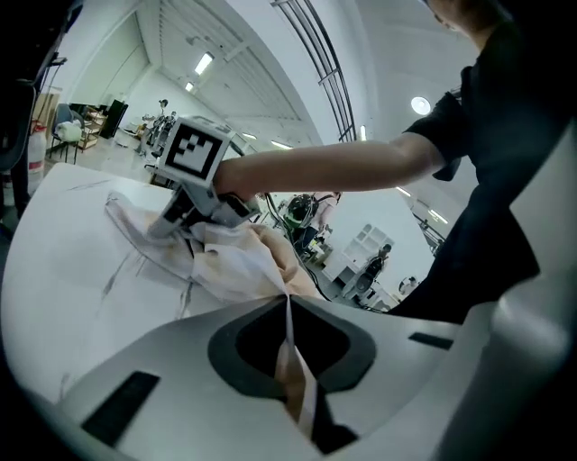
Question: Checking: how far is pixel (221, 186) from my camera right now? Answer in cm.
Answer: Looks like 16.7 cm.

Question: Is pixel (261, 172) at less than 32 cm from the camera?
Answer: Yes.

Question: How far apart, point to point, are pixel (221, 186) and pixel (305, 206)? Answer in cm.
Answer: About 156.1 cm, straight-line.

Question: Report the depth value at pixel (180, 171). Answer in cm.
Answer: I'd estimate 12.1 cm.

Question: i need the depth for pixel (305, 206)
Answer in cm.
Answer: 167.7 cm.

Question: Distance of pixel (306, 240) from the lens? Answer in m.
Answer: Looks like 1.911 m.

